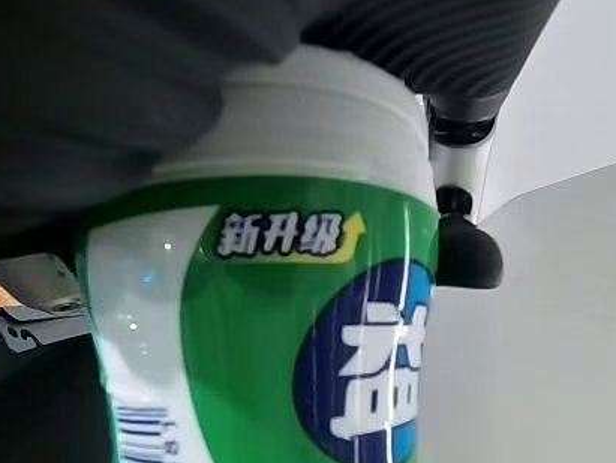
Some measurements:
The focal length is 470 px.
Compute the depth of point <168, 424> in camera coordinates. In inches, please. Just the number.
2.6
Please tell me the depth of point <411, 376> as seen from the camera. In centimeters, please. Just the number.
7.5
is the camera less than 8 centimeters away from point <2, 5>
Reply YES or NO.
YES
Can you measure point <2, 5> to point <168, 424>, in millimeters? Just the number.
52
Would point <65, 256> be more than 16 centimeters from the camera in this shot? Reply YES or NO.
NO
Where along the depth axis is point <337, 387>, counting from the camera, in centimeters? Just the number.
6.6
